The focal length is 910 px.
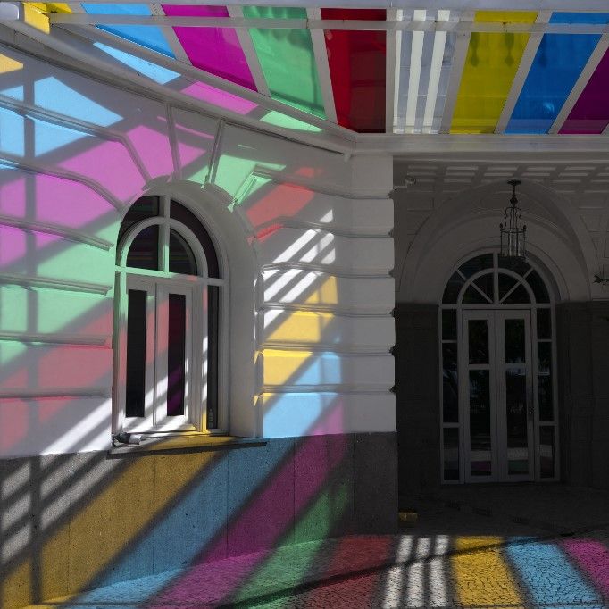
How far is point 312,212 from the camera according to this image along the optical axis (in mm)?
8570

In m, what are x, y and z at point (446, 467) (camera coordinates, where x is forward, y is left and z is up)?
(12.45, -1.94, -2.22)

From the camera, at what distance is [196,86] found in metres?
7.32

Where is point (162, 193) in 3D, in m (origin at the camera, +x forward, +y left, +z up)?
(7.61, 1.18, 0.93)

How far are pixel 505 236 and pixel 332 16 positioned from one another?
6.51 meters

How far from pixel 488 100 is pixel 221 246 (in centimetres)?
272

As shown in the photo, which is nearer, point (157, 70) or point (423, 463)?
point (157, 70)

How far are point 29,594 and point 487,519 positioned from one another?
5.37 m

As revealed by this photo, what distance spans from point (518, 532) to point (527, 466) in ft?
12.3

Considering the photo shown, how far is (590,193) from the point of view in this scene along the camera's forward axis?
37.1 ft

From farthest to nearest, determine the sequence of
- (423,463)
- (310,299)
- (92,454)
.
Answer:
1. (423,463)
2. (310,299)
3. (92,454)

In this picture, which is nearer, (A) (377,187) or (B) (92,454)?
(B) (92,454)

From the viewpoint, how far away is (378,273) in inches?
351

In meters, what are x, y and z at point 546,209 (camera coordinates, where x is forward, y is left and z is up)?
(12.05, -3.20, 1.26)

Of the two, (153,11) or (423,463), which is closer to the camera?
(153,11)

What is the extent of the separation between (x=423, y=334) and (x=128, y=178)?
602 centimetres

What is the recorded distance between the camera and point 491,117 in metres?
8.58

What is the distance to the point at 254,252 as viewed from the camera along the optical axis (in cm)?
806

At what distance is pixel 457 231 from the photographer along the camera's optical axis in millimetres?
12422

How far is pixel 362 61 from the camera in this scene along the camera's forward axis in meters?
7.33

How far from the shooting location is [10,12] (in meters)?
5.64

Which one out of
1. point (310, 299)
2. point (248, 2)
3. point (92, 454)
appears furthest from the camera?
point (310, 299)

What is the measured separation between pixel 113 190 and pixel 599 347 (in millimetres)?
7686
